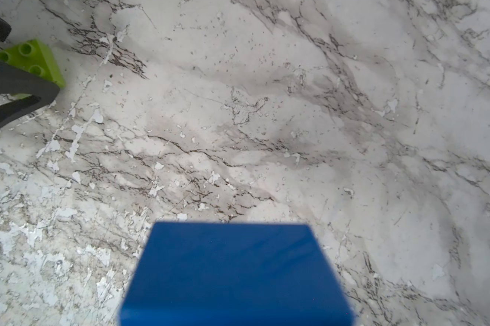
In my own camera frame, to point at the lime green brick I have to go up.
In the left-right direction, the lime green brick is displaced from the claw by 0.137 metres left.
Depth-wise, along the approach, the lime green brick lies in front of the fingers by 0.121 metres.
